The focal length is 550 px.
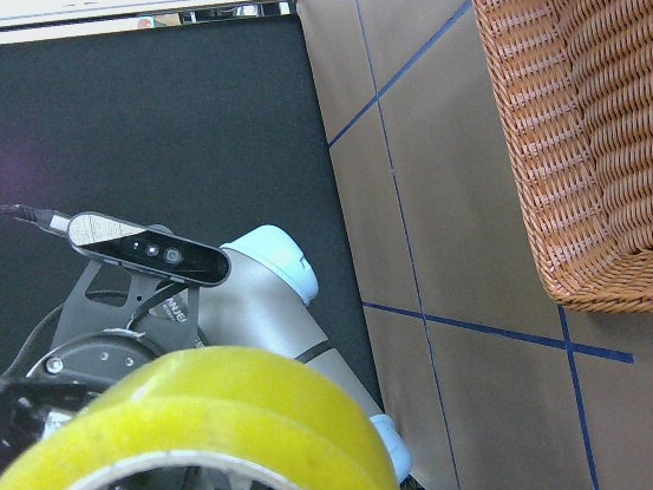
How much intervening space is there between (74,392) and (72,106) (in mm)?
1179

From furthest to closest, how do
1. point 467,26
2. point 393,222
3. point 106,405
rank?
1. point 393,222
2. point 467,26
3. point 106,405

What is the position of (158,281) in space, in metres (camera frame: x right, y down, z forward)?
(-0.097, 0.021, 0.318)

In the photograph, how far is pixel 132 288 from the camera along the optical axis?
31.4 centimetres

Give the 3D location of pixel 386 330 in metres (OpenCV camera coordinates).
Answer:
(0.134, 0.190, 1.212)

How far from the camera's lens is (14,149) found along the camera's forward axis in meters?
1.254

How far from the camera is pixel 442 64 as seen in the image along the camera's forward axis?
726 millimetres

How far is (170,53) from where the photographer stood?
1.316 m

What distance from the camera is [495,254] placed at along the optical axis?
693 mm

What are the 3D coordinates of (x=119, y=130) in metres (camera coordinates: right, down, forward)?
(-0.484, -0.268, 1.293)

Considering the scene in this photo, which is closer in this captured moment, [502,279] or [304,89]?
[502,279]

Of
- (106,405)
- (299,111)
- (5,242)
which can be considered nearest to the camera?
(106,405)

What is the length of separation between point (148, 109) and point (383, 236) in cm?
64.9

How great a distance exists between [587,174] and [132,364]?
40.7 cm

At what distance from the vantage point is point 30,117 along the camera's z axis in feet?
4.134

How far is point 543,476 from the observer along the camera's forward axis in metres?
0.687

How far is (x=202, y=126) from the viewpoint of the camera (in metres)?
1.327

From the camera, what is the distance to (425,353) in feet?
3.293

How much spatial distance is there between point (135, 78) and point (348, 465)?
1348 millimetres

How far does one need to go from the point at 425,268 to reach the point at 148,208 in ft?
2.336

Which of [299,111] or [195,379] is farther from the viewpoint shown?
[299,111]

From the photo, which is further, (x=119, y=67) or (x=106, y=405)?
(x=119, y=67)

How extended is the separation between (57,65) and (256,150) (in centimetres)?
48.9
